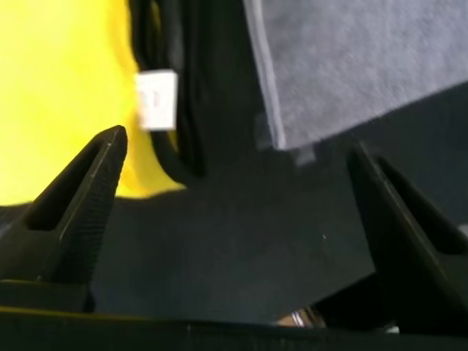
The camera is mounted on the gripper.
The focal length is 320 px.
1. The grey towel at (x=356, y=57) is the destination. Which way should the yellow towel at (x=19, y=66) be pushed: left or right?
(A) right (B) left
A
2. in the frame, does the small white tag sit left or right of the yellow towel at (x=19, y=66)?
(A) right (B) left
A
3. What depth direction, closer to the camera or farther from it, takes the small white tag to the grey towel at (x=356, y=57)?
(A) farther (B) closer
A
